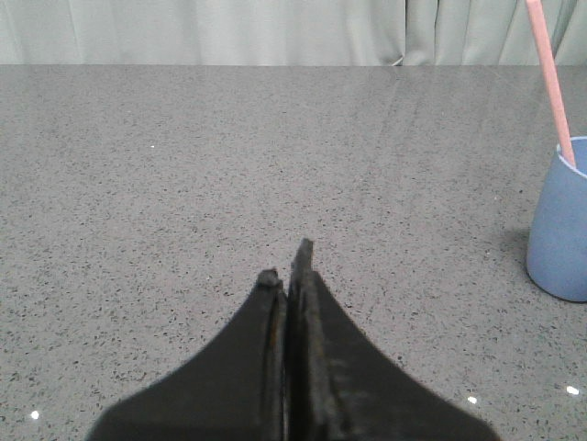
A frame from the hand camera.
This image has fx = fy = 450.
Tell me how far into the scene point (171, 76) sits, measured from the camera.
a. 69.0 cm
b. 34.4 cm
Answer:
a
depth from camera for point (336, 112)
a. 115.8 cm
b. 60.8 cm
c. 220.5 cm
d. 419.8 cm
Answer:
b
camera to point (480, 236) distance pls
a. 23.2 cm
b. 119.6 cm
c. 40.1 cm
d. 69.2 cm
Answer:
c
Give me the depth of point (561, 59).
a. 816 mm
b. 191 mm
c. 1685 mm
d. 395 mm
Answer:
a
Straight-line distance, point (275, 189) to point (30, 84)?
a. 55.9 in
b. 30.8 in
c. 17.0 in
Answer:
c
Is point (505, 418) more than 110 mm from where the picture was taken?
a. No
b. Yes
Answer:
b
